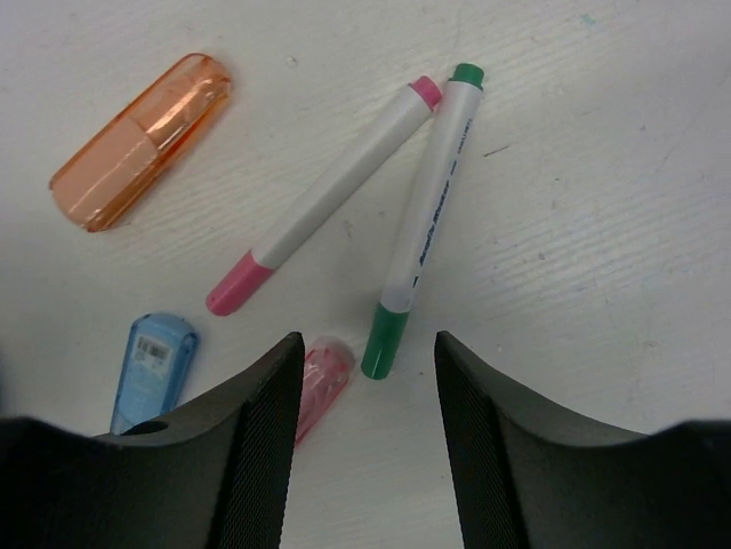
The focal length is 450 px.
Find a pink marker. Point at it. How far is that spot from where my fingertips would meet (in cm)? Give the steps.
Where the fingertips would meet: pixel (370, 335), depth ≈ 14.9 cm
Pink marker: pixel (409, 109), depth ≈ 16.3 cm
Ahead = object depth − fingertip depth = 16.3 − 14.9 = 1.4 cm
Right of the fingertips ≈ 1.4 cm
Down from the fingertips ≈ -8.0 cm
Straight-line distance = √(ahead² + right² + down²) = √(1.4² + 1.4² + (-8.0)²) = 8.2 cm
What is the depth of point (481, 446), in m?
0.085
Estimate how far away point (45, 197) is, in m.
0.188
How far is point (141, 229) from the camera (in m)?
0.187
